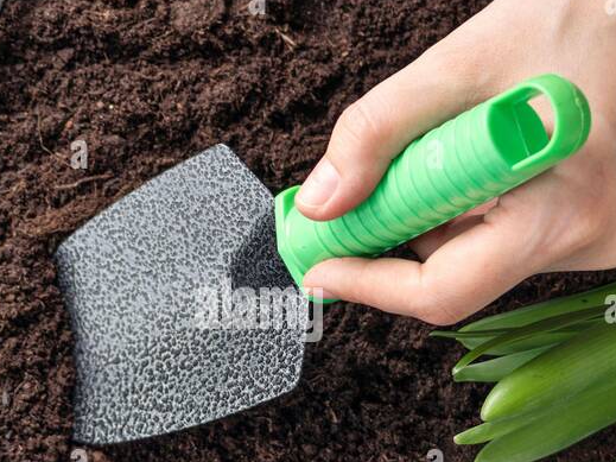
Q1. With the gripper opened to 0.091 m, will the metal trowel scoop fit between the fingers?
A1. Yep.

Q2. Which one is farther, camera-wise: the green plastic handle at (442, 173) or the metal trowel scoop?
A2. The metal trowel scoop.

